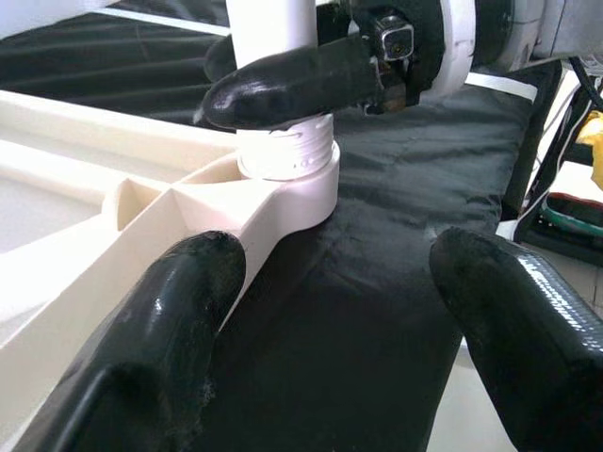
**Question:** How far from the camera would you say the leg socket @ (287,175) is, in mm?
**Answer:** 193 mm

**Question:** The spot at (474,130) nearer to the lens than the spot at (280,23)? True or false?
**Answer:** false

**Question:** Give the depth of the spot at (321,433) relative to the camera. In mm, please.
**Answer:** 144 mm

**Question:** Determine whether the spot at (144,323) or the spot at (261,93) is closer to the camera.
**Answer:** the spot at (144,323)

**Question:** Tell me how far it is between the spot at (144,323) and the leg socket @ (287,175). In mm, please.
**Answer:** 139 mm

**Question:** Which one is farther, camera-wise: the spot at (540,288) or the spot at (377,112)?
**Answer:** the spot at (377,112)

